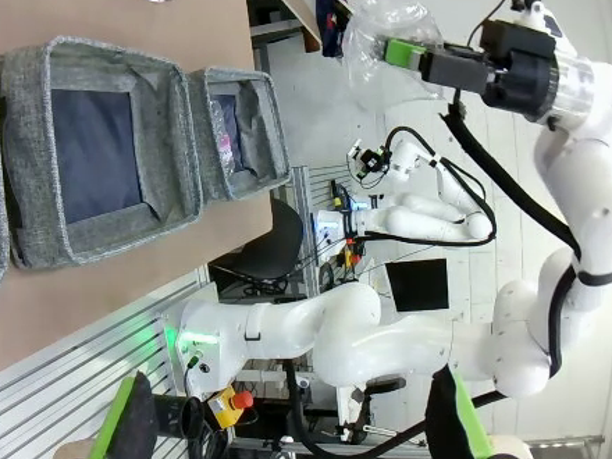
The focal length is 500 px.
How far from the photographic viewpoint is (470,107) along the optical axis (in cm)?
334.1

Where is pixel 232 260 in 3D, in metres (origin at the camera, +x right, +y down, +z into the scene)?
(-0.236, 0.101, 1.622)

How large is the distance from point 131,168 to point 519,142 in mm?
3190

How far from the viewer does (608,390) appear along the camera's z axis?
3383mm

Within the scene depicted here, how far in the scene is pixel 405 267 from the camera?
2.877 metres

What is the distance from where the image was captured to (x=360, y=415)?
2.302 meters

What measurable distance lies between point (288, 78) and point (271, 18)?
0.499 metres

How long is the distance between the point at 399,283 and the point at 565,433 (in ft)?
7.146

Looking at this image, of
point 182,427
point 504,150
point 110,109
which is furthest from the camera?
point 504,150

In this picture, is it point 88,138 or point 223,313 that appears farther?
point 223,313

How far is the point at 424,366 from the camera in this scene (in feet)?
2.714

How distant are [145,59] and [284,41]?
3253mm

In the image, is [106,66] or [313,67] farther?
[313,67]

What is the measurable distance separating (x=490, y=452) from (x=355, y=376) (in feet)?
2.553

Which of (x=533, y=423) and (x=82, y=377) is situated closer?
(x=82, y=377)

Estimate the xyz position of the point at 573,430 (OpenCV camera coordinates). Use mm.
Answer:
(2243, 1611, 3531)

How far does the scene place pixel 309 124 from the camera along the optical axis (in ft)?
12.094

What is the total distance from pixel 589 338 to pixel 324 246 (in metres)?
2.543

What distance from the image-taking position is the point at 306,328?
93.9 cm

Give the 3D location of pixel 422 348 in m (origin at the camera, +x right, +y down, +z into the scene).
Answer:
(0.197, 0.197, 0.816)

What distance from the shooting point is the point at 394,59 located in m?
0.440

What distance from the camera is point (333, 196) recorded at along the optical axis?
2319 mm

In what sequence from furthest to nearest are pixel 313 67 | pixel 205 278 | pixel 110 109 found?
1. pixel 313 67
2. pixel 205 278
3. pixel 110 109
